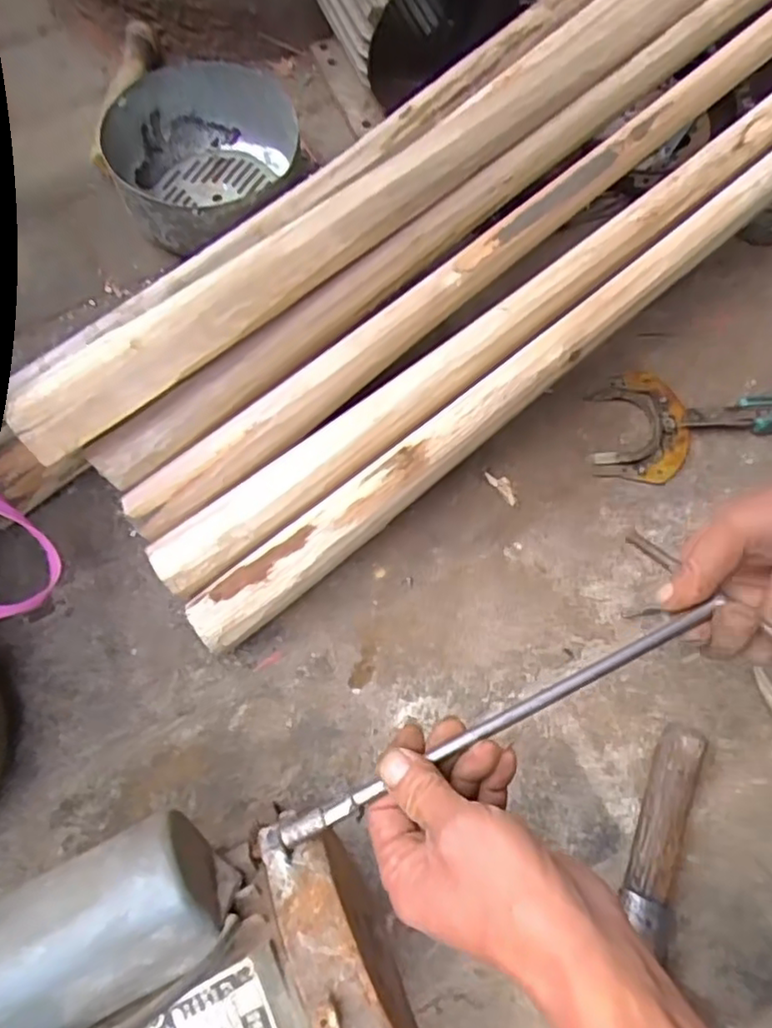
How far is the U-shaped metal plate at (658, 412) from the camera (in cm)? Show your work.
Endpoints: (639, 372), (639, 483)
Real size ≈ 9.7 cm
Apparent size = 483 - 372 = 111 px
Focal length ≈ 660 px
Depth = focal length · real size / apparent size = 660 · 9.7 / 111 = 57.7 cm
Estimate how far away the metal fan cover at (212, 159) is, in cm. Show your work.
Endpoints: (123, 200), (284, 90)
Real size ≈ 19.0 cm
Apparent size = √((284 - 123)² + (200 - 90)²) = 195 px
Depth = focal length · real size / apparent size = 660 · 19.0 / 195 = 64.3 cm
